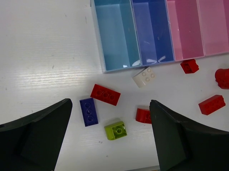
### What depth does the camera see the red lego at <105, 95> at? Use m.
0.322 metres

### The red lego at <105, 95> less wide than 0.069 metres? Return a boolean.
true

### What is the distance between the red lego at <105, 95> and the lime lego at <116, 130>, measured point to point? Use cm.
8.7 centimetres

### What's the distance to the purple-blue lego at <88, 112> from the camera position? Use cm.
32.6 centimetres

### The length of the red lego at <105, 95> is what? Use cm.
6.4 centimetres

